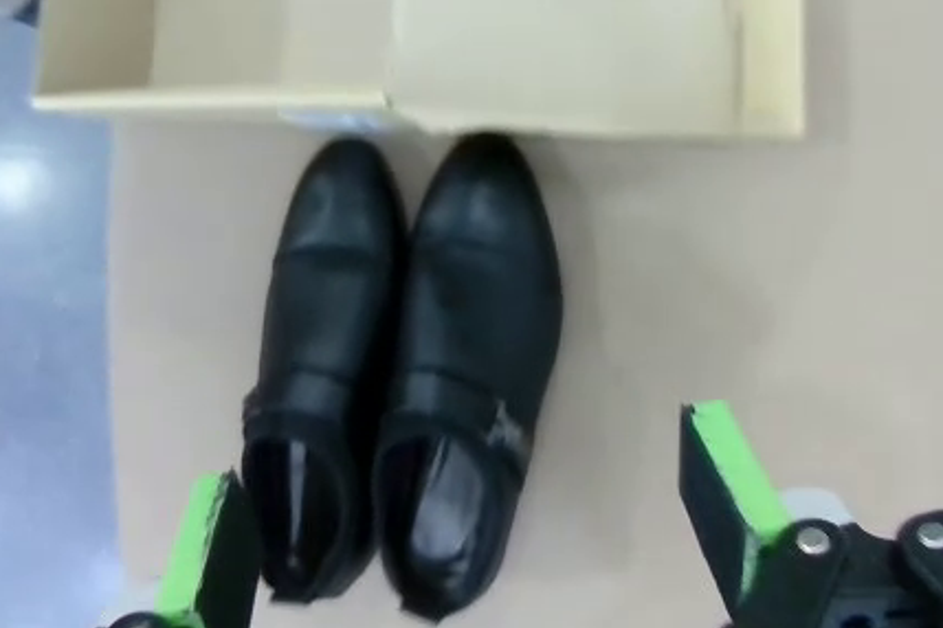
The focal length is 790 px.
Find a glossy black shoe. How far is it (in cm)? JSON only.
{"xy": [315, 407], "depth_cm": 41.1}
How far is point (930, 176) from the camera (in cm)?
40.2
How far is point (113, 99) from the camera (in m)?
0.399
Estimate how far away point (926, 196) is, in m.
0.403
